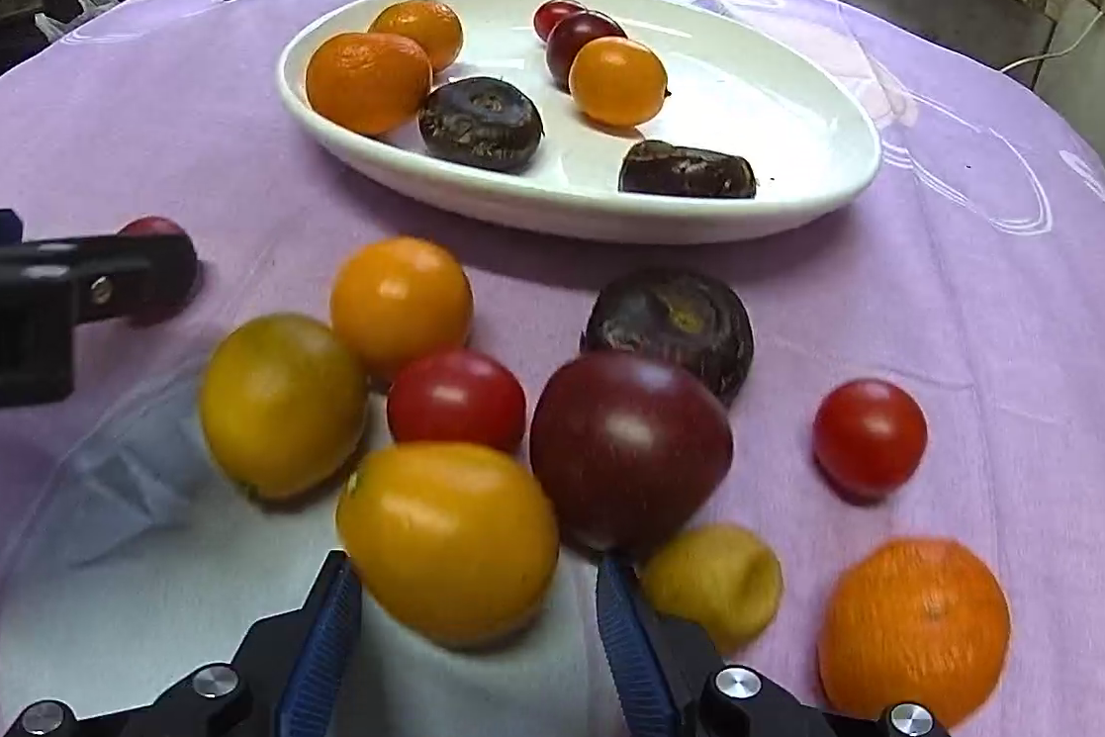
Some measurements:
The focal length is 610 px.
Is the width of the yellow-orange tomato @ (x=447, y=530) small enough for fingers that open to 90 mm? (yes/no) Yes
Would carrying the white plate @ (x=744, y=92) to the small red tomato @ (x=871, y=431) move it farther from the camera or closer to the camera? Closer
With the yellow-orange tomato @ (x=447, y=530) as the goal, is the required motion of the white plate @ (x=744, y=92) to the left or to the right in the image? Left
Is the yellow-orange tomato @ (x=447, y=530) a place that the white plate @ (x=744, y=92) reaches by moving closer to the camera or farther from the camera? Closer
